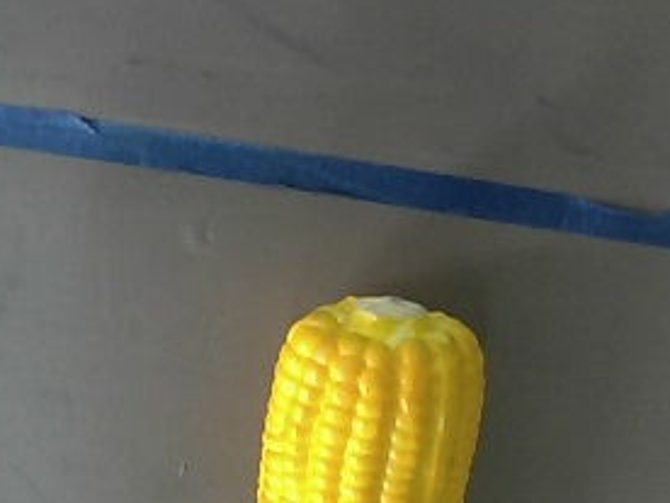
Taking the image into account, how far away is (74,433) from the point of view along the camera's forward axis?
0.295 meters

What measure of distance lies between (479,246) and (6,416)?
132 millimetres

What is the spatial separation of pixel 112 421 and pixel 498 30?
0.140 metres

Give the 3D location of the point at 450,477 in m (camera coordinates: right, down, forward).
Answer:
(0.027, 0.053, 0.269)

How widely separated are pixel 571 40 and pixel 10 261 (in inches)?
5.84

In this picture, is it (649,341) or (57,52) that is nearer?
(57,52)

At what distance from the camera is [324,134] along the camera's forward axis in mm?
283

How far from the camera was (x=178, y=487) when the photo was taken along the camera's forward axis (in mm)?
304

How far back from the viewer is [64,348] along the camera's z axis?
0.944ft

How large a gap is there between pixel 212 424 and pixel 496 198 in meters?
0.095

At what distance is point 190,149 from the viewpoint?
27.9 centimetres

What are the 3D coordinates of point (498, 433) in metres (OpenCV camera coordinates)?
(0.044, 0.050, 0.313)

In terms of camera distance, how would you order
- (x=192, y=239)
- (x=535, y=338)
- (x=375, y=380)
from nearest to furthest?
(x=375, y=380)
(x=192, y=239)
(x=535, y=338)

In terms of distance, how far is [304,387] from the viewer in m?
0.263

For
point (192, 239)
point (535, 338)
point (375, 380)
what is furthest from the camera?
point (535, 338)

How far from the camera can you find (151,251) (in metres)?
0.284

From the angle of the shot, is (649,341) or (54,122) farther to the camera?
(649,341)

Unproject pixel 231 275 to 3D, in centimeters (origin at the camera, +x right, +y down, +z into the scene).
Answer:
(-2.7, 0.6, 28.9)

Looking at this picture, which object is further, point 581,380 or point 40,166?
point 581,380

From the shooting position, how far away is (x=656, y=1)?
28.6 cm

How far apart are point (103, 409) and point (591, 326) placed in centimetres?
13.1

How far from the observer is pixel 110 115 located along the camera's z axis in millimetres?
273

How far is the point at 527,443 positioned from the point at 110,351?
117 mm
